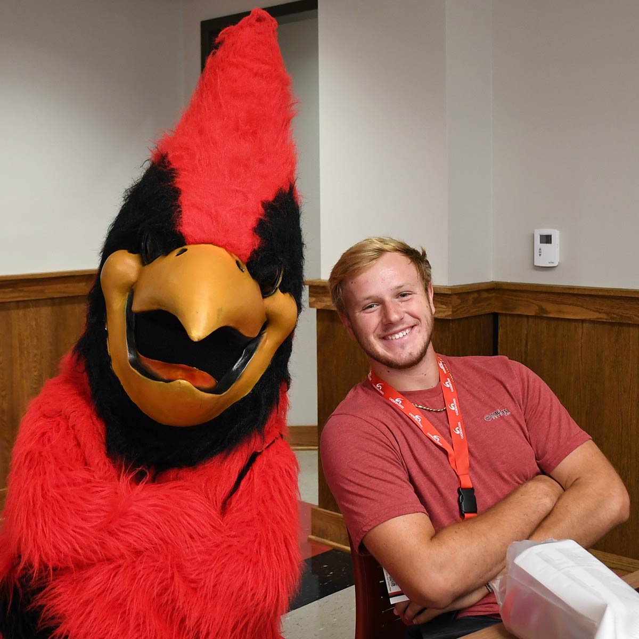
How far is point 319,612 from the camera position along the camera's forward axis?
2629 millimetres

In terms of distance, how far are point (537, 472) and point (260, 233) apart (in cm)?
75

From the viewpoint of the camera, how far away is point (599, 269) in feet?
8.94

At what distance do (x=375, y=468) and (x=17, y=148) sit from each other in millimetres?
2699

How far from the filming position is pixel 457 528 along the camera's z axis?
140 centimetres

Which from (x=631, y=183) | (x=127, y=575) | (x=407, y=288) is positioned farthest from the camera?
(x=631, y=183)

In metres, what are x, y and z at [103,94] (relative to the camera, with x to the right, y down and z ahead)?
(-1.02, -1.06, 3.83)

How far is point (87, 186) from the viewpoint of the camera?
12.4ft

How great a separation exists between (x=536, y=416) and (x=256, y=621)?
719 mm

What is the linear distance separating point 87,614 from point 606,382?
2009mm

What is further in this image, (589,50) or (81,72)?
(81,72)

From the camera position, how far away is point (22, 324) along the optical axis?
3598 mm

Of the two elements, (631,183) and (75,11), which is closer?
(631,183)

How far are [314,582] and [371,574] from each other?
141 cm

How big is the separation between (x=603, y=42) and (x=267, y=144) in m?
1.67

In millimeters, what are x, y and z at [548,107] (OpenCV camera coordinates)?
(785, -726, 2795)

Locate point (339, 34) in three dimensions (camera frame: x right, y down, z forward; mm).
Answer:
(75, -1064, 3047)

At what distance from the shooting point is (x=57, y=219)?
3.69 m

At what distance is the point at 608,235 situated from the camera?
2.69m

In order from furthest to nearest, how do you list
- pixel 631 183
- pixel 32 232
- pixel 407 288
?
pixel 32 232, pixel 631 183, pixel 407 288

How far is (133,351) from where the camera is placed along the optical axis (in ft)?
4.37

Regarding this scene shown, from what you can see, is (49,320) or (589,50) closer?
(589,50)

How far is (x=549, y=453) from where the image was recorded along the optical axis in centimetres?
163
